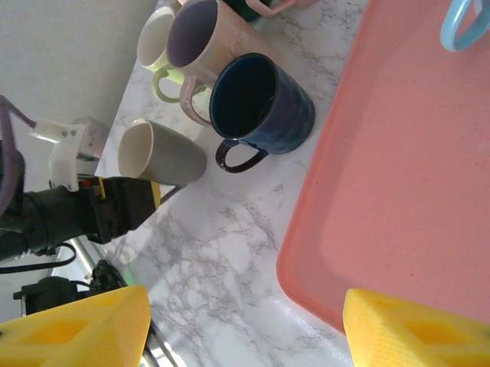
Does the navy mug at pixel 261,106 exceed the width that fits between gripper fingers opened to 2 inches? yes
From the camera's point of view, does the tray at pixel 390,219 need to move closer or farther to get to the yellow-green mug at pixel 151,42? farther
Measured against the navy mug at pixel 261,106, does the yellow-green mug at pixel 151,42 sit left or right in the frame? left
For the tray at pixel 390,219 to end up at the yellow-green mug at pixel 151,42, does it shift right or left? left
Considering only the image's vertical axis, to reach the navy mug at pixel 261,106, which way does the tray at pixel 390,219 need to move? up
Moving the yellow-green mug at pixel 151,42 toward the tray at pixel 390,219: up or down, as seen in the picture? down
